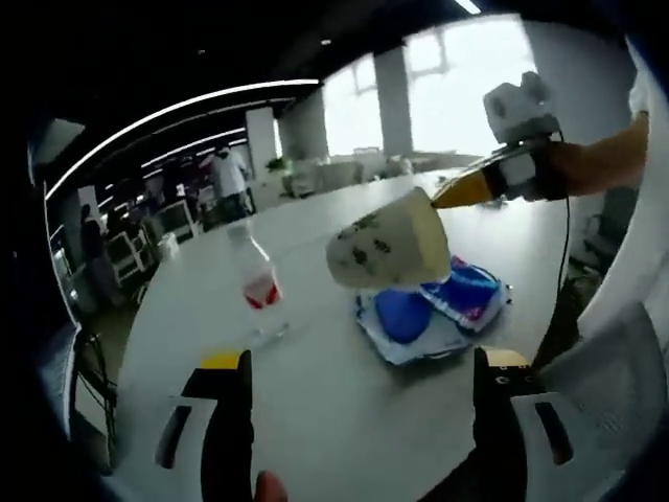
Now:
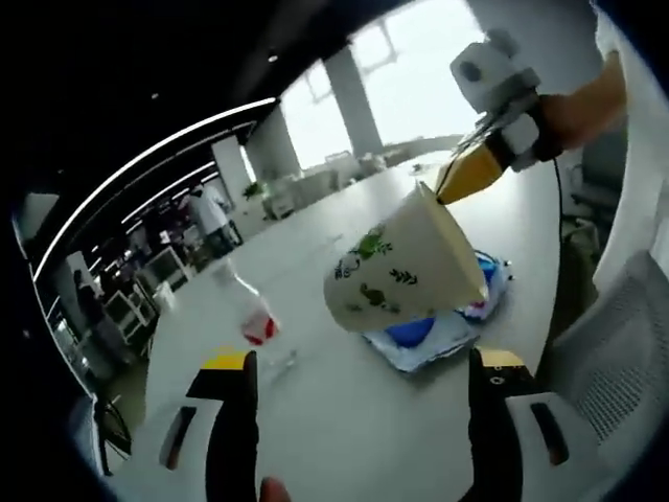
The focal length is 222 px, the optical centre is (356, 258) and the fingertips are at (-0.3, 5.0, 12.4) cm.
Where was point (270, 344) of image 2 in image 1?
[269, 310]
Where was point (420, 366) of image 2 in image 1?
[408, 362]
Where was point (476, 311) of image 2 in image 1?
[470, 323]
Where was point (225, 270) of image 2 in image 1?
[234, 233]
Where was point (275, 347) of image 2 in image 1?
[272, 315]
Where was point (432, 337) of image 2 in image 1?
[424, 338]
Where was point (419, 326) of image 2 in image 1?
[413, 325]
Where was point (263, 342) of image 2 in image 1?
[263, 307]
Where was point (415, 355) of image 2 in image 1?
[405, 351]
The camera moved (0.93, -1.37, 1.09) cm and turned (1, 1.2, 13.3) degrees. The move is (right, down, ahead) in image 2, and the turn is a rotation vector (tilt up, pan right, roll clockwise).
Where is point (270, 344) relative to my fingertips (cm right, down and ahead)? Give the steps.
Match in image 1: (269, 310)
Lens distortion: too large to triangulate
Depth by eye ≈ 26.6 cm
Right of the camera ≈ -11.6 cm
Down from the camera ≈ 11.6 cm
Offset = (right, down, depth) - fingertips = (-11.6, 11.6, 26.6) - (-0.3, 5.0, 12.4) = (-11.3, 6.6, 14.2) cm
Would the fingertips close on that exact spot? no
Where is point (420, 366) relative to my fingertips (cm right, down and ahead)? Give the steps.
Match in image 1: (408, 362)
Lens distortion: too large to triangulate
Depth by eye ≈ 21.2 cm
Right of the camera ≈ 6.9 cm
Down from the camera ≈ 11.6 cm
Offset = (right, down, depth) - fingertips = (6.9, 11.6, 21.2) - (-0.3, 5.0, 12.4) = (7.2, 6.6, 8.8) cm
Would the fingertips close on that exact spot? no
